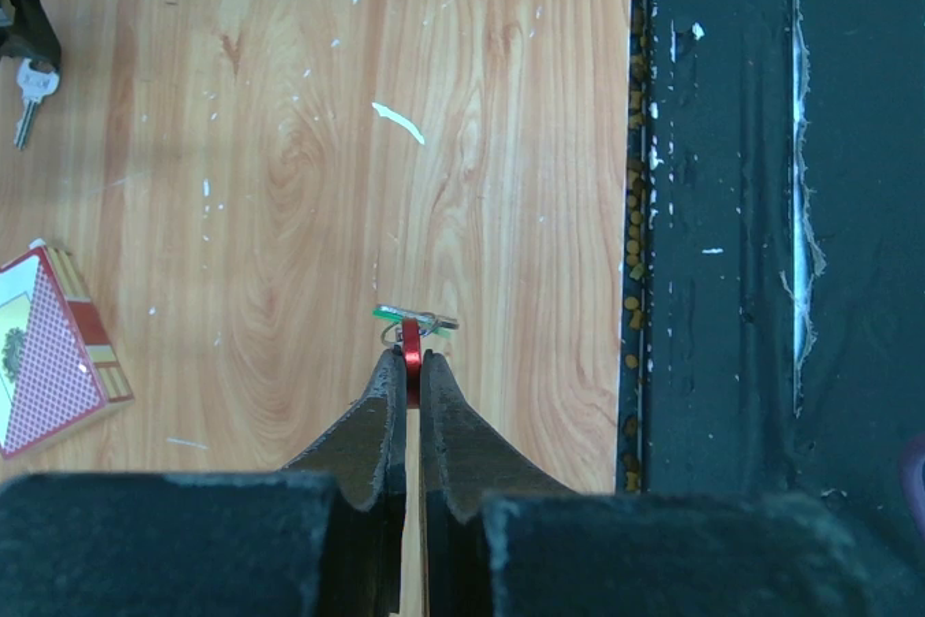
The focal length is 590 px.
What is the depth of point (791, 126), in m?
0.27
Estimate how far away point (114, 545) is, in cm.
3.2
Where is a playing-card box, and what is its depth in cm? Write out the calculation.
Pixel: (37, 353)
Edges: (0, 268), (70, 431)
Size in the image = √((70 - 0)² + (431 - 268)²) = 177 px
Actual size ≈ 9.2 cm
Distance from the camera = focal length · actual size / size in the image = 590 · 9.2 / 177 = 30.7 cm
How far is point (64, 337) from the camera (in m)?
0.29
